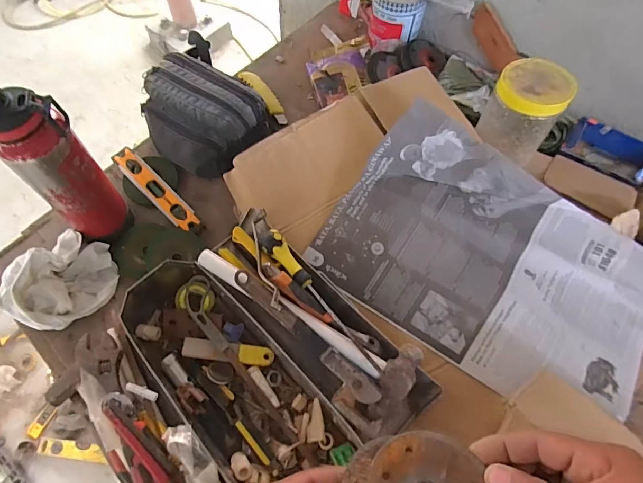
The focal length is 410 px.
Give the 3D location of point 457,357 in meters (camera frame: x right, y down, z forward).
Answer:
(0.182, 0.158, 0.580)

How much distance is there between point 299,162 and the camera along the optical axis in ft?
2.173

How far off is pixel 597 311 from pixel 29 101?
0.775 meters

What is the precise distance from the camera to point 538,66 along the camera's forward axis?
660 mm

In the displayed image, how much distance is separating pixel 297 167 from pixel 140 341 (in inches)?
14.21

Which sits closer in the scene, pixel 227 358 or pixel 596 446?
pixel 596 446

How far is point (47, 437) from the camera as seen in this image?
1.286m

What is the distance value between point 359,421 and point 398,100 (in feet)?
1.626

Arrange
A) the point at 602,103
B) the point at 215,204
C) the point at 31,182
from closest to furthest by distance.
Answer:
the point at 31,182, the point at 215,204, the point at 602,103

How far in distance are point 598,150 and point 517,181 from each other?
25.6cm

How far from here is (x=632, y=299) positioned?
0.621 meters

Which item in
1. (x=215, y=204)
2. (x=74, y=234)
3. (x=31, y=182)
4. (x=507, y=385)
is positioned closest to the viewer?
(x=31, y=182)

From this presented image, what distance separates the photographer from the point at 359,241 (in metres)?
0.629

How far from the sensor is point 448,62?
87.7 cm

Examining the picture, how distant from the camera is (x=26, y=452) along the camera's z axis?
1.267 metres

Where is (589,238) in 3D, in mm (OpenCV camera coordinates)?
(393, -4, 647)

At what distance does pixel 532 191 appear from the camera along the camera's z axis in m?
0.643

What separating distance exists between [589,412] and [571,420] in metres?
0.022

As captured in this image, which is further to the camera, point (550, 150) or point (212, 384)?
point (550, 150)

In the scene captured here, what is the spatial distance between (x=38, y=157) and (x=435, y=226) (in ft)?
1.765

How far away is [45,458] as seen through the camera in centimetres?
125.6

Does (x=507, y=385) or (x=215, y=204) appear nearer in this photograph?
(x=507, y=385)

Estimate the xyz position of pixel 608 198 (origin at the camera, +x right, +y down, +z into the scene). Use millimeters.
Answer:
(475, -72, 734)
